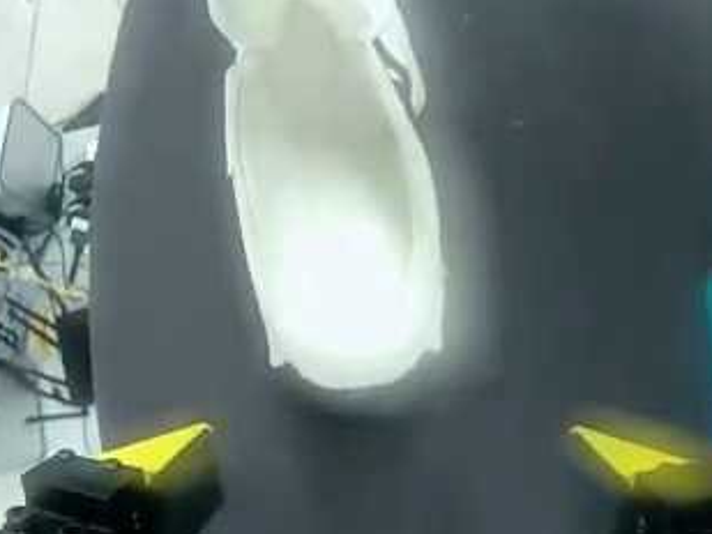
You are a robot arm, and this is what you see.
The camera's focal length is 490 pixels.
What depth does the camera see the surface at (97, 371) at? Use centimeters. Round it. roughly 27 cm
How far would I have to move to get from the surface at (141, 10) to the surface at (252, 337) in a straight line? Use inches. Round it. roughly 11 in
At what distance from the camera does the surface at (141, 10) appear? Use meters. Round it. roughly 0.33 m
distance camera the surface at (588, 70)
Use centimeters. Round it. roughly 30 cm
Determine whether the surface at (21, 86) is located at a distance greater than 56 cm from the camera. yes
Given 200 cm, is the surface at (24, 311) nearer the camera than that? yes
